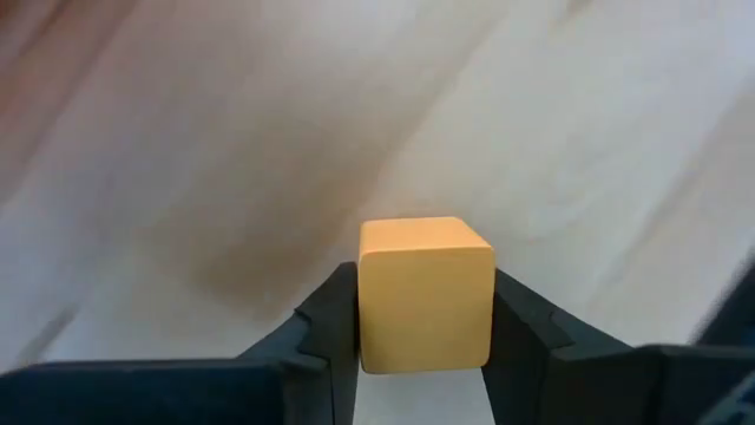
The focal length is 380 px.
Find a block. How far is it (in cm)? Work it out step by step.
Location: (426, 257)
Endpoints: (359, 295), (492, 295)
Apparent size = 492 - 359 = 133 px
Actual size ≈ 2.9 cm
Distance from the camera = focal length * actual size / apparent size = 380 * 2.9 / 133 = 8.3 cm
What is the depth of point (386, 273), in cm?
7.8
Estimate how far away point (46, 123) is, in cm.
9.2
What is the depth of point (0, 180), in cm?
9.2
